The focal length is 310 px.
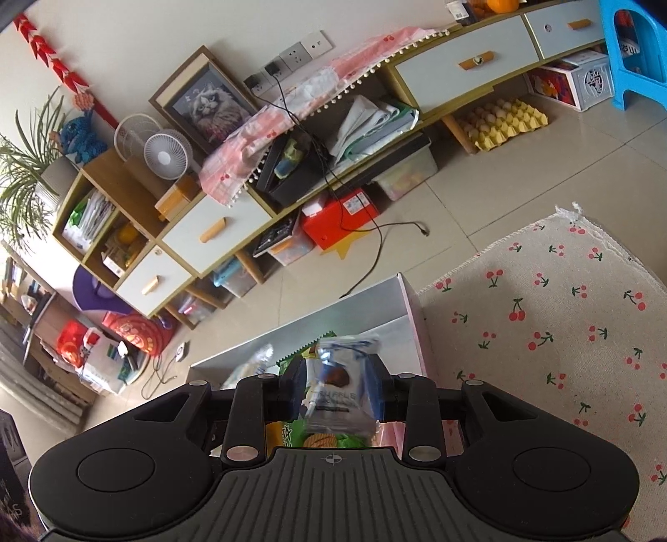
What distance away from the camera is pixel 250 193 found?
2.927 feet

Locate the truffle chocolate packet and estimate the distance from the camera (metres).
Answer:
[339, 386], 0.126 metres

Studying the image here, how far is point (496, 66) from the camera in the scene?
648mm

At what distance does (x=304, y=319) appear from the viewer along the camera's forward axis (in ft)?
0.837

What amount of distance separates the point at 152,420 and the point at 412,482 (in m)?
0.066

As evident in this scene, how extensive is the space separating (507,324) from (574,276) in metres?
0.061

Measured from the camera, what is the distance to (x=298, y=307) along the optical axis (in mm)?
946

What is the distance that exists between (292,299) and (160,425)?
36.86 inches

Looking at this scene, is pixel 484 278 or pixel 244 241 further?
pixel 244 241

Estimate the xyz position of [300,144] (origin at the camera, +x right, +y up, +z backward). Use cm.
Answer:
(-9.7, 40.9, -82.2)

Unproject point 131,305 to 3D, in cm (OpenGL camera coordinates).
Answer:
(-88.4, -7.7, -114.5)

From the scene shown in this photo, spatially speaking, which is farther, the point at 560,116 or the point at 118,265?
the point at 118,265

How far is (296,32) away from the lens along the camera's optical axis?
791 millimetres

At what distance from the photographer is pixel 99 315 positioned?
142.7 centimetres

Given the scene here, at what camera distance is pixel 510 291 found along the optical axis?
203mm

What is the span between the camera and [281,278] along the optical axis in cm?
111.2

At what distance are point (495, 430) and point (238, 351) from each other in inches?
10.46

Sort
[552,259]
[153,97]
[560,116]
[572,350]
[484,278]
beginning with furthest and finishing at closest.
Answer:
1. [153,97]
2. [560,116]
3. [484,278]
4. [552,259]
5. [572,350]
